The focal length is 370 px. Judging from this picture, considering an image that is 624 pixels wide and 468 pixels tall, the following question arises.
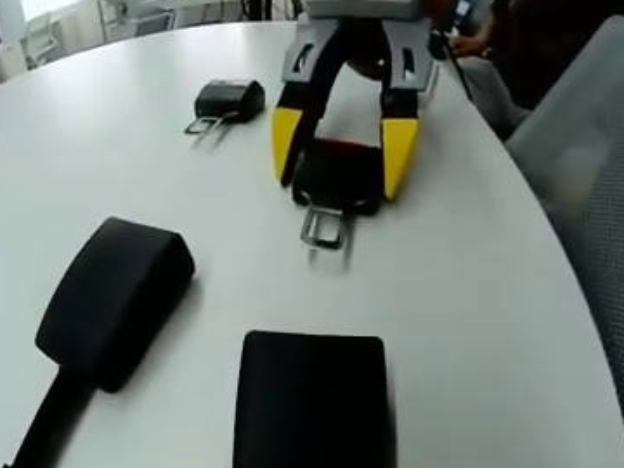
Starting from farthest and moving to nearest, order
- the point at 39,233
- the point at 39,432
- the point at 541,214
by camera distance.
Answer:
1. the point at 541,214
2. the point at 39,233
3. the point at 39,432

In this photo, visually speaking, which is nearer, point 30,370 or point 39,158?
point 30,370

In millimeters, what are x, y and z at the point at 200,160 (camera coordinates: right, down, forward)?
(-78, -55, 251)

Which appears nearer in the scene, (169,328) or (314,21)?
(169,328)

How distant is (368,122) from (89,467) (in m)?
0.30

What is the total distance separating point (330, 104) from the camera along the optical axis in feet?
1.05

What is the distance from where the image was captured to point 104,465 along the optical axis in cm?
10.5

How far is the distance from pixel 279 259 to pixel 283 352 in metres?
0.08

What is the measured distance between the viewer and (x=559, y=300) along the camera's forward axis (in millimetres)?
172

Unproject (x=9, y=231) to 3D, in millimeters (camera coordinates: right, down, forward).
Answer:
(-221, -15, 204)

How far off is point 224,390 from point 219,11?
2829 millimetres

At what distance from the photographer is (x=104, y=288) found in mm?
133

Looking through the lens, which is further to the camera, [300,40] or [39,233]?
[300,40]

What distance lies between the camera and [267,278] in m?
0.17

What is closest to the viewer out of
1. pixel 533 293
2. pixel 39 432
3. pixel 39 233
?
pixel 39 432

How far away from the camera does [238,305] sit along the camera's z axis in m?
0.16

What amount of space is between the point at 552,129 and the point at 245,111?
10.06 inches

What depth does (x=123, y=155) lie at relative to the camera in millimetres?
262

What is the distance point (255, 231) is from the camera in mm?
197

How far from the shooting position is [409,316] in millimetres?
161

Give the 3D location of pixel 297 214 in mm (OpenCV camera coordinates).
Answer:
(-8, -11, 209)

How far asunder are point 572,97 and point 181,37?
0.61 meters

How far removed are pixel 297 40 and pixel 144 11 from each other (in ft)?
7.68
